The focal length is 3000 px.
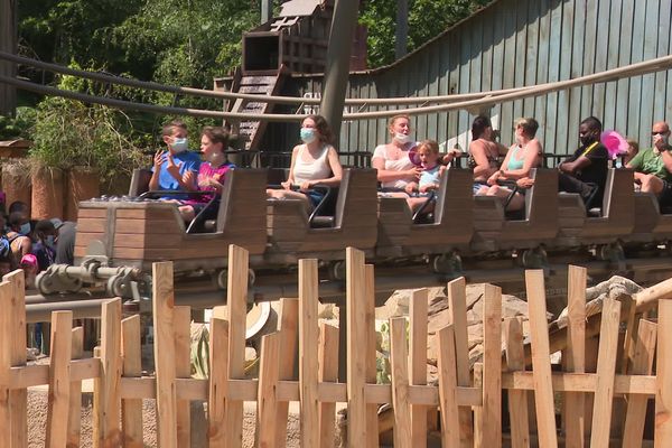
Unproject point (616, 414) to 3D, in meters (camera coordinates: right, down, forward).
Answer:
(1.19, 0.81, 12.68)

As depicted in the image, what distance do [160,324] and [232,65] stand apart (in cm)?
3532

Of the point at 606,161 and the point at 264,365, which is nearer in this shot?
the point at 264,365

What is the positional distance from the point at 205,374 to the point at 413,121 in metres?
20.0

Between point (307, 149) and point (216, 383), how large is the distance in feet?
21.1

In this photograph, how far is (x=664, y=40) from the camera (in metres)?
29.7

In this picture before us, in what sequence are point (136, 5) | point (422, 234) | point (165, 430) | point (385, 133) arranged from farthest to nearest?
point (136, 5)
point (385, 133)
point (422, 234)
point (165, 430)

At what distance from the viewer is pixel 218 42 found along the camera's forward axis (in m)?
46.7

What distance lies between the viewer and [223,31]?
1837 inches

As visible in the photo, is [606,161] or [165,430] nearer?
[165,430]

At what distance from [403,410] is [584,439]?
0.90 metres

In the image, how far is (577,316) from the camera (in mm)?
10867

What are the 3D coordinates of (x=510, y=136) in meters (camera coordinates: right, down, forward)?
(1.89, -0.95, 32.56)

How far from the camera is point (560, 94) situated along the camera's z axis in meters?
31.3

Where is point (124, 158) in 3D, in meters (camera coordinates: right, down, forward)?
(-2.11, -0.65, 29.97)

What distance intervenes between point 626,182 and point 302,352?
868 cm

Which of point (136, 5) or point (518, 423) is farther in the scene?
point (136, 5)

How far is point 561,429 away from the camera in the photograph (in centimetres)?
1260

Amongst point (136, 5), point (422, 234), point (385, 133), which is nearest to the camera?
point (422, 234)

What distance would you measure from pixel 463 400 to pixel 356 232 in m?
5.35

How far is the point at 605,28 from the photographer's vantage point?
3091 centimetres

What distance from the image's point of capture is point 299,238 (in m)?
15.6

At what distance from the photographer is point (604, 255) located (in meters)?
19.4
